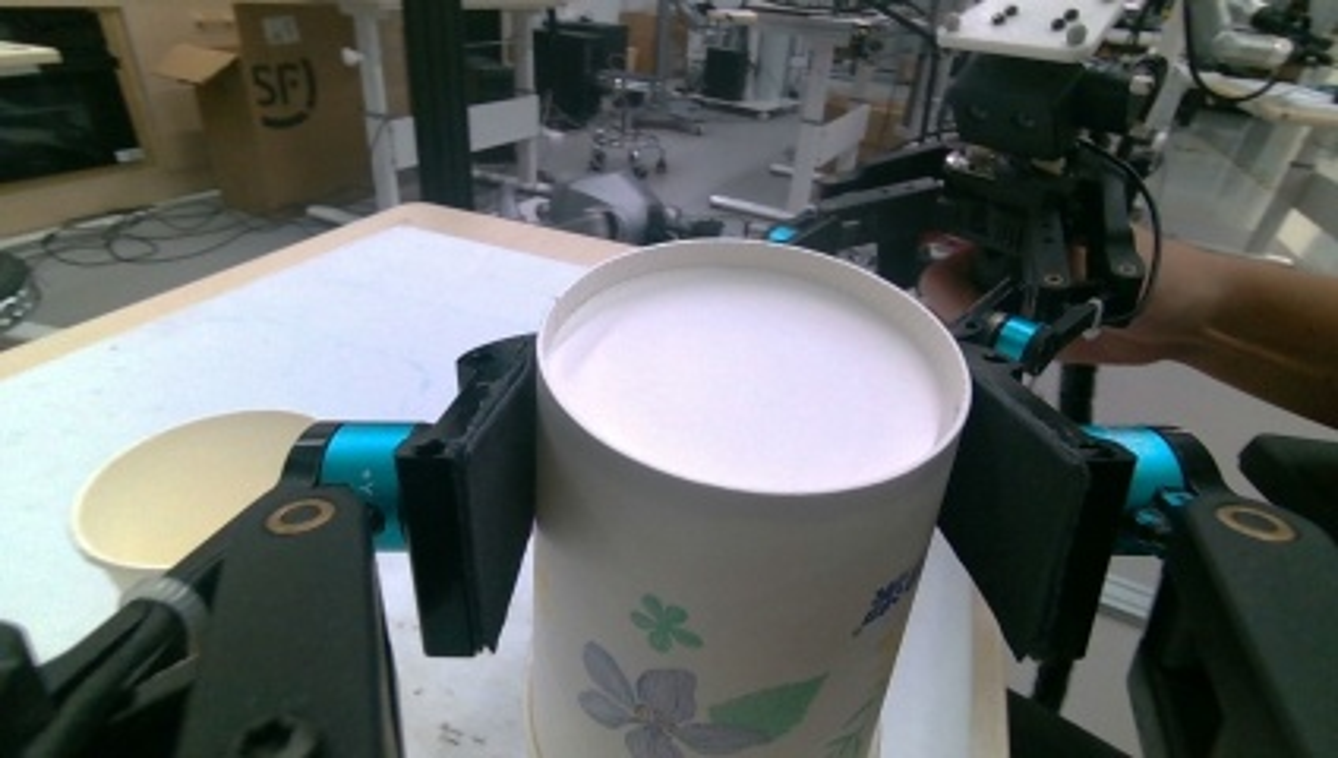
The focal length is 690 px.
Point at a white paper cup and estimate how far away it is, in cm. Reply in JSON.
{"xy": [755, 386], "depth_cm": 8.5}
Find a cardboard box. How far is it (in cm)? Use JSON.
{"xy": [276, 86], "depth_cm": 208.3}
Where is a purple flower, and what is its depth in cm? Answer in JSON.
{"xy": [651, 709], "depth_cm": 8.6}
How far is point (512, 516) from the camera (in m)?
0.084
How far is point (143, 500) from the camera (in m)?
0.206
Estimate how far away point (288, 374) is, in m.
0.396
